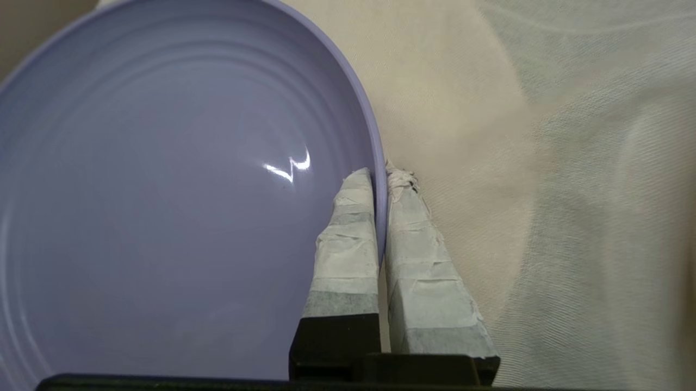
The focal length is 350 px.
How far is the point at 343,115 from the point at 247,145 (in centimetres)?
5.5

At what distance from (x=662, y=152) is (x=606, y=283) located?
0.05m

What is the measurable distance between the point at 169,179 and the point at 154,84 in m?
0.05

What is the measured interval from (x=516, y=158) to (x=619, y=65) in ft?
0.16

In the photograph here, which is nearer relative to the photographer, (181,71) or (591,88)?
(591,88)

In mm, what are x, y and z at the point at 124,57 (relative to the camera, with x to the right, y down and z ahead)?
(-116, -72, 179)

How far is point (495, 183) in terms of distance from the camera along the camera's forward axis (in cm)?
13.1

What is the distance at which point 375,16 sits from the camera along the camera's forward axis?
0.16m

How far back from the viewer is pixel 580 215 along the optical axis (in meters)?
0.12

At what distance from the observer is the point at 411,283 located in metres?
0.09

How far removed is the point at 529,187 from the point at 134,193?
0.19 meters

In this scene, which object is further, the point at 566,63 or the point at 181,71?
the point at 181,71

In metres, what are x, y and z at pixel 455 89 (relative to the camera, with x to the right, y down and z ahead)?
(0.044, -0.045, 0.144)

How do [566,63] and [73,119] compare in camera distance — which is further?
[73,119]

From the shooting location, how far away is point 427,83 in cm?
14.8

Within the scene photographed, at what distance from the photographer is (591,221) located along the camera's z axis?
0.12 m

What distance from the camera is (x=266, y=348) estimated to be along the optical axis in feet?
0.52

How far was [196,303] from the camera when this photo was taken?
6.81 inches

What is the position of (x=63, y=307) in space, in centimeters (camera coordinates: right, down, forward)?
(-14.2, 5.4, 17.2)

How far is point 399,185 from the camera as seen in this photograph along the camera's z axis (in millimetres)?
120

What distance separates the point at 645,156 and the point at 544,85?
4.2 cm
